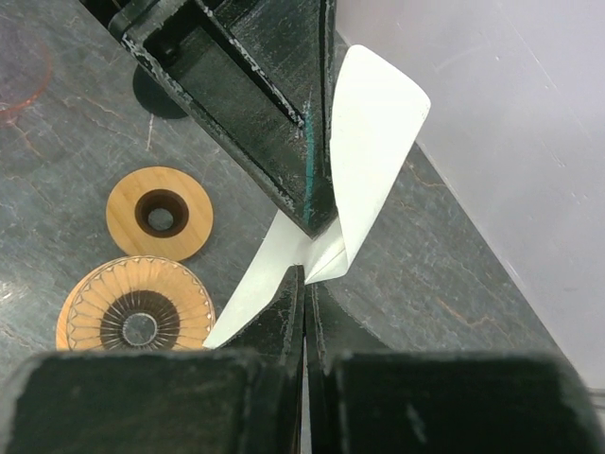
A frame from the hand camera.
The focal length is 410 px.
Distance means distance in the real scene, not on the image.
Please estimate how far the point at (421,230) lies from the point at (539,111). 0.242m.
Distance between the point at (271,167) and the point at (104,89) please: 0.487m.
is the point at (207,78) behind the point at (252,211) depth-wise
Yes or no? No.
